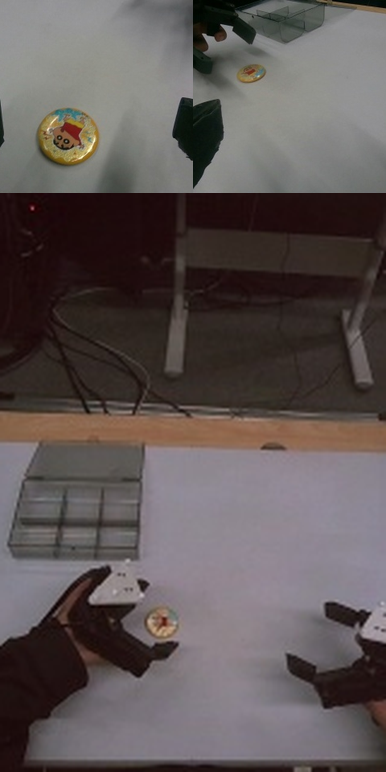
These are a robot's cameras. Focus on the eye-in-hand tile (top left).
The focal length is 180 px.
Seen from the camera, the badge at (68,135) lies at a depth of 12.5 cm.
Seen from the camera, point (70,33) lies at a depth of 20.2 cm.
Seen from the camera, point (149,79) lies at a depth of 18.1 cm.
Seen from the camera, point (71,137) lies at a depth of 12.5 cm.
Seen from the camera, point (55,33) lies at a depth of 19.8 cm.
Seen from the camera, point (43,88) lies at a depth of 15.1 cm.
